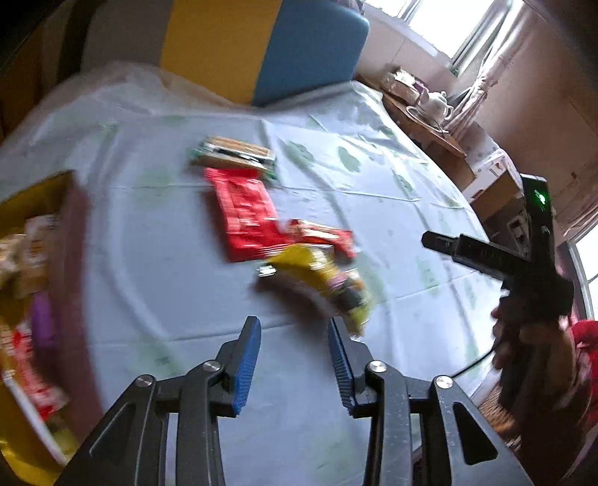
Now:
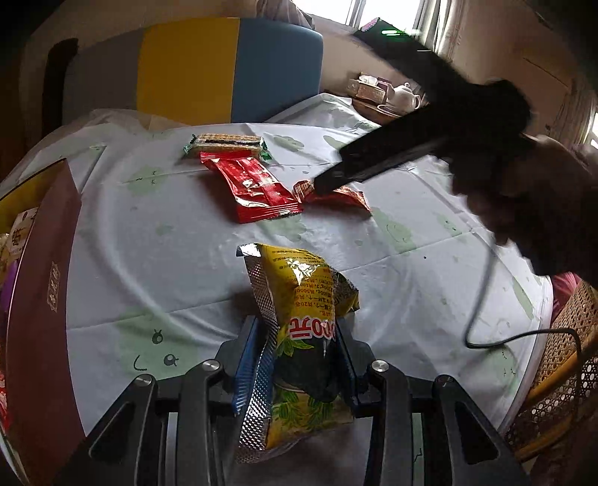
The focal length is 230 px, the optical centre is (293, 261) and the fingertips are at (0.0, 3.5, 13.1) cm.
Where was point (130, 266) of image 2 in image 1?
[139, 293]
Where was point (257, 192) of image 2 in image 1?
[253, 231]
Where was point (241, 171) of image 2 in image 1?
[243, 200]
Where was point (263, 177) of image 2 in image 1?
[263, 211]
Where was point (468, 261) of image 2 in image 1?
[430, 318]
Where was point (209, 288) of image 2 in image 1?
[204, 324]
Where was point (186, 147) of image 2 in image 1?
[196, 151]
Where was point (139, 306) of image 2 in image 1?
[146, 333]
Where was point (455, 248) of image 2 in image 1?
[422, 302]
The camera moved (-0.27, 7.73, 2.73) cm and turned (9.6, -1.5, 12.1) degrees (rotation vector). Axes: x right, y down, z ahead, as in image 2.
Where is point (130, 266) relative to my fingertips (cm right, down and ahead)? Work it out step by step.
Same point in image 1: (139, 293)
Lens distortion: too large to triangulate
Depth by eye ≈ 13.0 cm
Right of the camera ≈ -11.2 cm
Down from the camera ≈ 0.3 cm
From the fingertips = (right, down, depth) - fingertips = (-11.2, 0.3, 13.0) - (0.0, 3.5, 13.1) = (-11.2, -3.2, -0.1) cm
Between the fingers? no
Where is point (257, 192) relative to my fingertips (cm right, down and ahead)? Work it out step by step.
Same point in image 1: (253, 231)
Lens distortion: small
Corrected for the turn = (253, 231) rotated by (-9.6, 1.5, -12.1) degrees = (258, 278)
Parallax in y = 278 - 192 = 86 px
Pixels from centre = 278 - 261 = 17 px
Depth = (focal length × move down - pixels from centre × move ahead) / parallax = (230 × 7.73 - 17 × 2.73) / 86 = (1777.9 - 46.41) / 86 = 1731.49 / 86 = 20.1 cm
Right of the camera ≈ -3.3 cm
Down from the camera ≈ -6.3 cm
From the fingertips = (right, down, depth) - fingertips = (-3.3, -6.3, 20.1) - (0.0, 3.5, 13.1) = (-3.3, -9.8, 7.0) cm
Between the fingers? no
